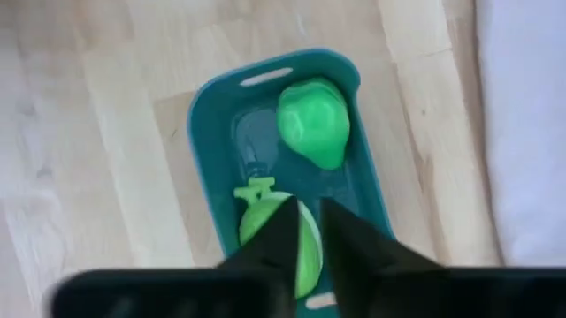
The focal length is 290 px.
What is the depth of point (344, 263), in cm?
7.8
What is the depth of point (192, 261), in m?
0.218
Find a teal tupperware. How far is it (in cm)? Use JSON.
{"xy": [240, 150], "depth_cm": 20.9}
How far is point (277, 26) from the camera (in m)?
0.208
